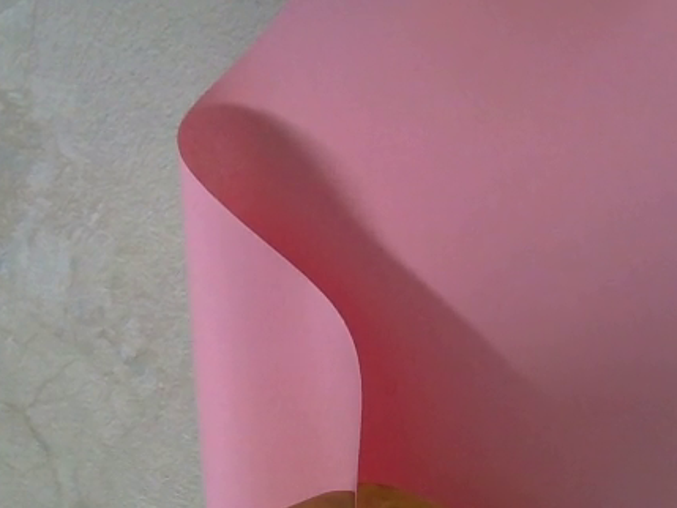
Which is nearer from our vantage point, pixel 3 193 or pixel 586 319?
pixel 586 319

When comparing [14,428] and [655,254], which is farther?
[14,428]

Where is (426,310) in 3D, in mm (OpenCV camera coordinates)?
(13, 8, 88)

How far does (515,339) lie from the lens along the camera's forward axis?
0.270 ft

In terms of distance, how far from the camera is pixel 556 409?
81mm

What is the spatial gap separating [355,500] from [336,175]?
0.05 metres

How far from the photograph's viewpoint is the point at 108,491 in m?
0.14

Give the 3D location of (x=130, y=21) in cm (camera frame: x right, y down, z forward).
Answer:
(-4.0, -4.5, 12.4)

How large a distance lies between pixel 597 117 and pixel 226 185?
0.06m

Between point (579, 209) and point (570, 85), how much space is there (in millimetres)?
15

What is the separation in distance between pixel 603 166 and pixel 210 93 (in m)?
0.07

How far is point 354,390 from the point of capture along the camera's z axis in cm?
9.5

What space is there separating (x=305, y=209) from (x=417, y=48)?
0.03 m

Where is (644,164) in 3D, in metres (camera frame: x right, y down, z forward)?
(0.036, -0.010, 0.073)

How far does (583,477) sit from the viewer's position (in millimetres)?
80

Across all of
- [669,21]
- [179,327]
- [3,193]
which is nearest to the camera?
[669,21]

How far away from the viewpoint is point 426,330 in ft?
0.29

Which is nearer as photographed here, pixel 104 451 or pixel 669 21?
pixel 669 21

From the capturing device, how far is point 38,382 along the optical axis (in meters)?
0.15

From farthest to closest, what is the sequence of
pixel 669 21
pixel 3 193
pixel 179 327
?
pixel 3 193 → pixel 179 327 → pixel 669 21

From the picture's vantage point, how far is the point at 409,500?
0.272 ft

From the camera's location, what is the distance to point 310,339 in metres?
0.10
